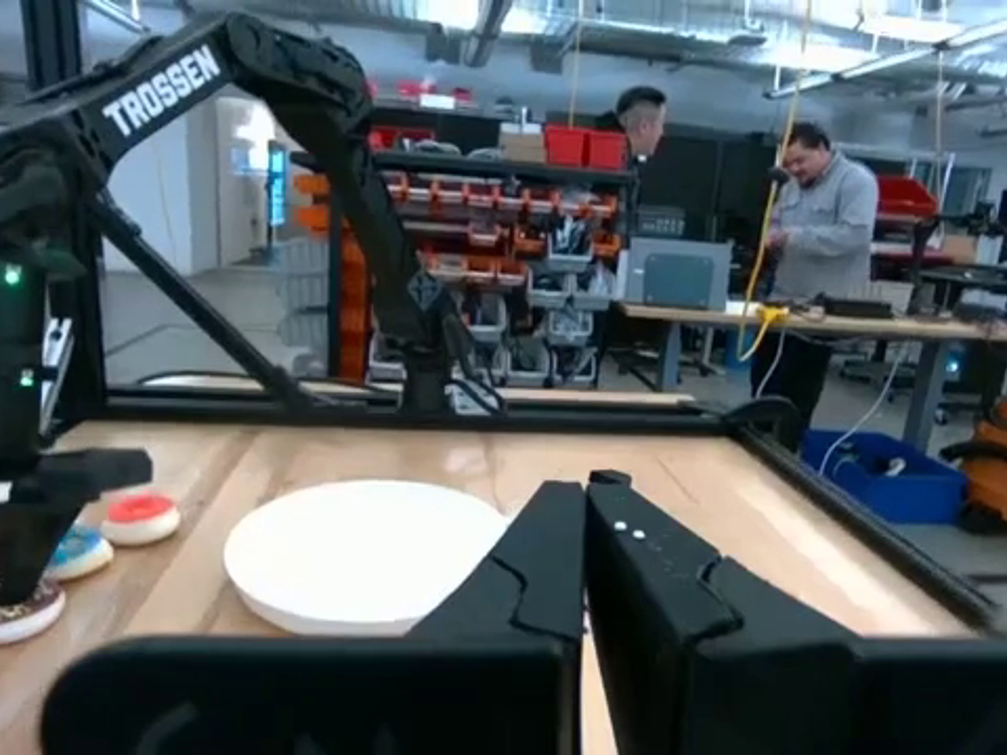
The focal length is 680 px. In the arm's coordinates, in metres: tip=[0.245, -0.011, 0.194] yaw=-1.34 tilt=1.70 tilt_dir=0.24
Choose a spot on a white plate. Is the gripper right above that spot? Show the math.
White plate: pixel (351, 554)
Going straight down, the gripper lands: below the image
Offset right in the image ~ -0.114 m
Offset up in the image ~ 0.324 m
Image right, in the arm's axes = (cos(yaw), sin(yaw)) = (cos(-1.34), sin(-1.34)) = (0.229, -0.973)
Image up, in the arm's axes = (-sin(yaw), cos(yaw)) = (0.973, 0.229)
Move = offset right * image right + offset up * image up = -0.114 * (0.229, -0.973) + 0.324 * (0.973, 0.229) = (0.289, 0.185) m
Goal = tip + move = (0.245, -0.011) + (0.289, 0.185) = (0.534, 0.174) m
Distance to move = sqrt(0.289**2 + 0.185**2) = 0.343 m
Lined up (within 0.02 m)? 0.343 >= 0.02, so no
